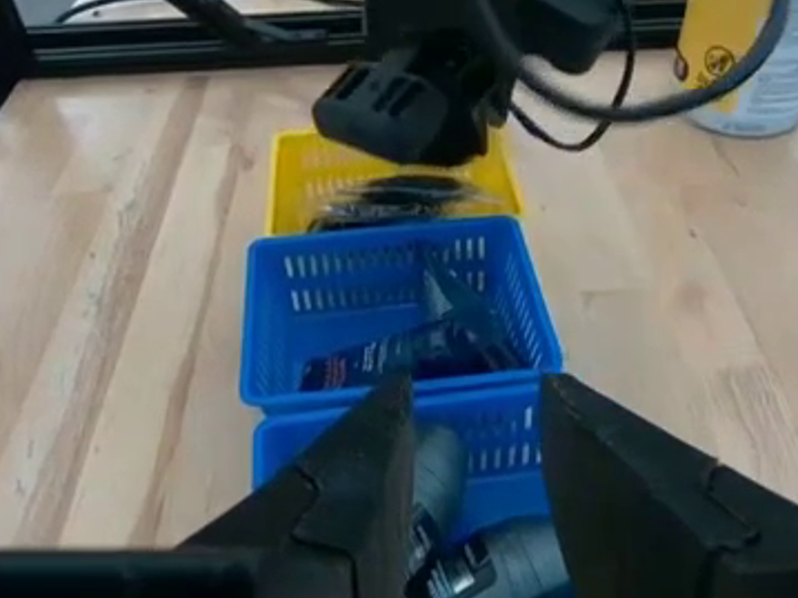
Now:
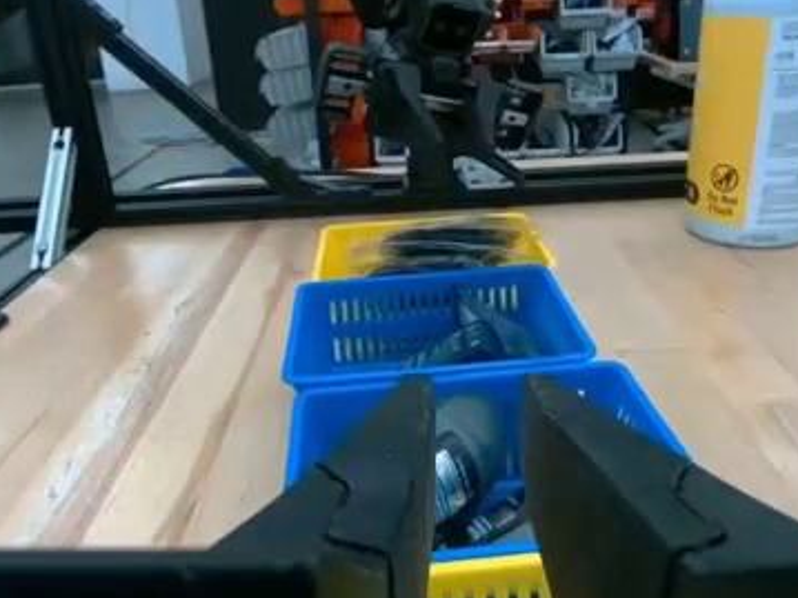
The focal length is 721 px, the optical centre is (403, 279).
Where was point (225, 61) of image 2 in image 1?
out of view
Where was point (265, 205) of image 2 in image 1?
[205, 56]
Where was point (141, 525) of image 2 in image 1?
[113, 528]
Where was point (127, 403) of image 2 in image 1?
[81, 361]
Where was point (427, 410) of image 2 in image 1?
on the gripper
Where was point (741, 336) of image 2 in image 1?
[709, 273]
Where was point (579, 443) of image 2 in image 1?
on the gripper
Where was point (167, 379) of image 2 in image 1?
[119, 324]
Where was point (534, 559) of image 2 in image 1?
out of view
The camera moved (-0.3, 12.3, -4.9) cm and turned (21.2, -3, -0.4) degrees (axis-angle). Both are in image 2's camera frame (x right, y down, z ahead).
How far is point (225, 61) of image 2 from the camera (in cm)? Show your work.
Same point in image 1: out of view, so can't triangulate
Estimated depth ~ 404.4 cm
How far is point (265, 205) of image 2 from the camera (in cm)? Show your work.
Same point in image 1: (205, 56)
Lens distortion: small
With the camera's turn undone = (205, 56) rotated by (-21.2, 3, 0.4) degrees = (253, 329)
Shift in y = 329 - 205 = 124 px
Pixels from centre = 329 - 279 = 50 px
Depth = (focal length * move down - pixels from centre * move ahead) / shift = (721 * 12.3 - 50 * (-4.9)) / 124 = (8868.3 - (-245)) / 124 = 9113.3 / 124 = 73.5 cm
